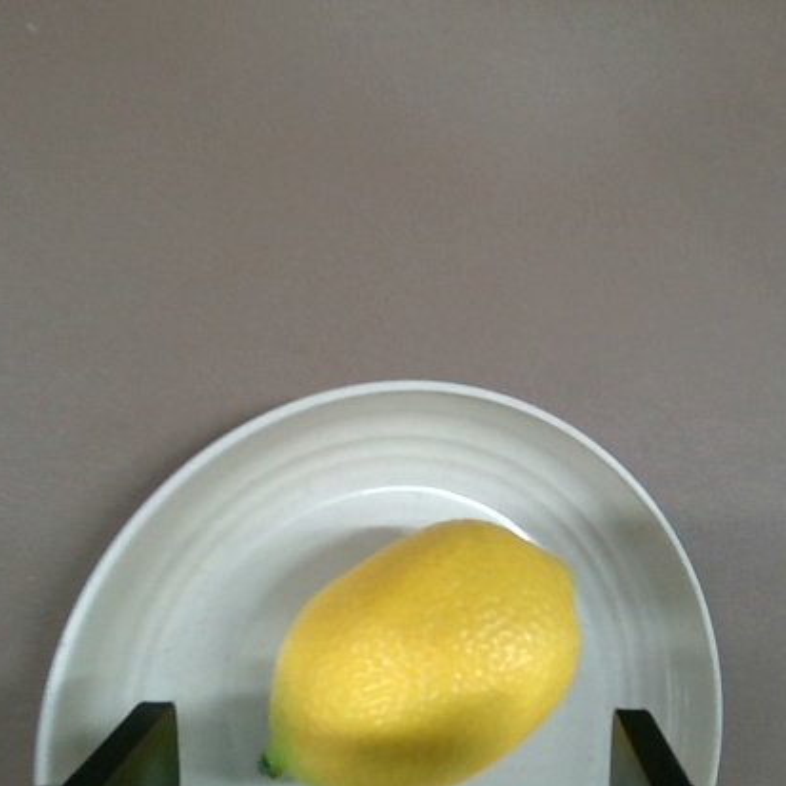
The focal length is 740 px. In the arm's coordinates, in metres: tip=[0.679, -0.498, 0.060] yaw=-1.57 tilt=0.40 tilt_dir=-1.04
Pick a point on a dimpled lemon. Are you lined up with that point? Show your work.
Dimpled lemon: at (438, 651)
Going straight down, the gripper lands at: (393, 742)
Gap right in the image ≈ 0.010 m
Gap up in the image ≈ 0.020 m
Image right, in the arm's axes = (cos(yaw), sin(yaw)) = (cos(-1.57), sin(-1.57)) = (0.001, -1.000)
Image up, in the arm's axes = (-sin(yaw), cos(yaw)) = (1.000, 0.001)
Move = gap right × image right + gap up × image up = 0.010 × (0.001, -1.000) + 0.020 × (1.000, 0.001) = (0.020, -0.010) m
Target = tip + move = (0.679, -0.498) + (0.020, -0.010) = (0.699, -0.508) m
Distance to move = √(0.020² + (-0.010)²) = 0.022 m
Lined up (within 0.02 m)? 0.022 ≥ 0.02, so no
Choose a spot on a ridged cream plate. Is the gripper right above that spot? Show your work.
Ridged cream plate: at (189, 604)
Going straight down, the gripper lands at: (393, 742)
Gap right in the image ≈ -0.043 m
Gap up in the image ≈ 0.029 m
Image right, in the arm's axes = (cos(yaw), sin(yaw)) = (cos(-1.57), sin(-1.57)) = (0.001, -1.000)
Image up, in the arm's axes = (-sin(yaw), cos(yaw)) = (1.000, 0.001)
Move = gap right × image right + gap up × image up = -0.043 × (0.001, -1.000) + 0.029 × (1.000, 0.001) = (0.029, 0.043) m
Target = tip + move = (0.679, -0.498) + (0.029, 0.043) = (0.708, -0.455) m
Distance to move = √(0.029² + 0.043²) = 0.052 m
Lined up (within 0.02 m)? 0.052 ≥ 0.02, so no
